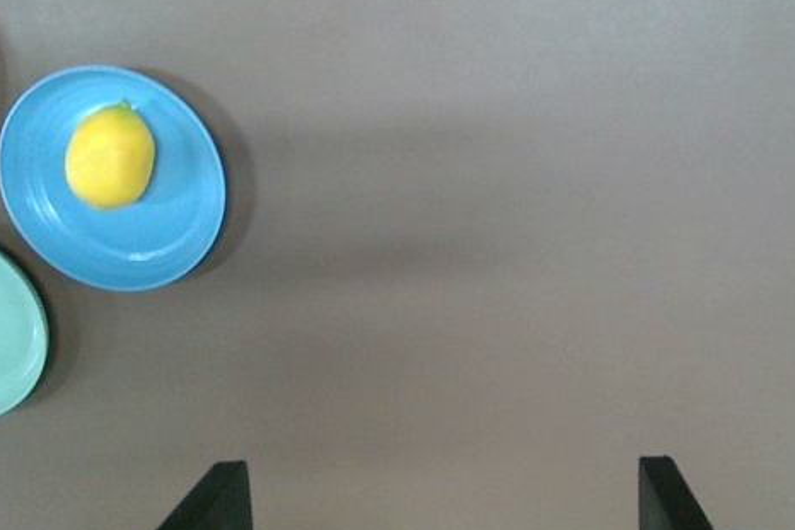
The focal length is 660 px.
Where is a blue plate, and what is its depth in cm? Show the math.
Position in the image: (139, 246)
Edges: (26, 92), (197, 263)
Apparent size = √((197 - 26)² + (263 - 92)²) = 242 px
Actual size ≈ 20.1 cm
Distance = focal length × actual size / apparent size = 660 × 20.1 / 242 = 54.8 cm
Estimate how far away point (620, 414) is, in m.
0.64
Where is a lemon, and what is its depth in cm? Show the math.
Position in the image: (113, 149)
Edges: (88, 117), (131, 202)
Apparent size = √((131 - 88)² + (202 - 117)²) = 95 px
Actual size ≈ 7.5 cm
Distance = focal length × actual size / apparent size = 660 × 7.5 / 95 = 52.1 cm
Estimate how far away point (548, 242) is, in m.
0.60
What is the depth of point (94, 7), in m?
0.56
